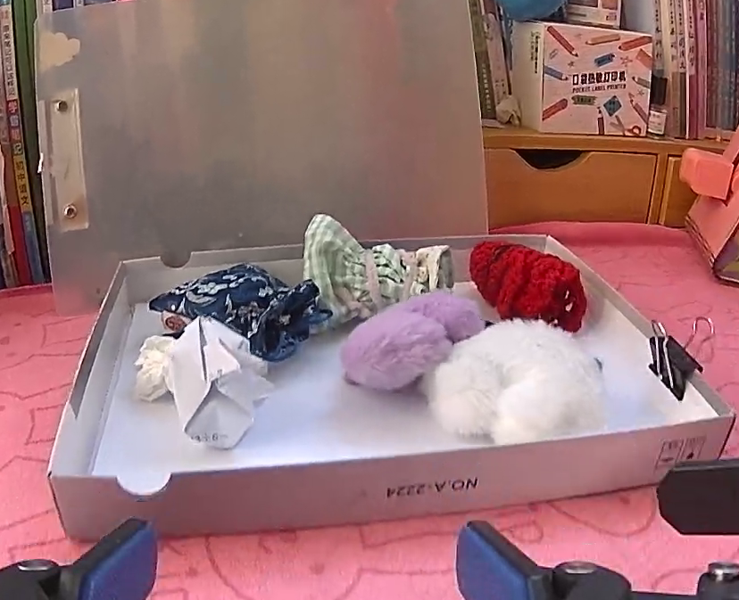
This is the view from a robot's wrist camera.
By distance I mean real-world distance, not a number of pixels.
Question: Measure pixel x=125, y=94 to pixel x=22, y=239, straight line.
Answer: 0.132 meters.

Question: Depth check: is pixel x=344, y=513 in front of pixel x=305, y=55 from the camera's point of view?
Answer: Yes.

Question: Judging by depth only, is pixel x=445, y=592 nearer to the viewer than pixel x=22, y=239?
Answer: Yes.

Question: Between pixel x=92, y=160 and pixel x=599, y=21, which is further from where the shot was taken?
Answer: Pixel x=599, y=21.

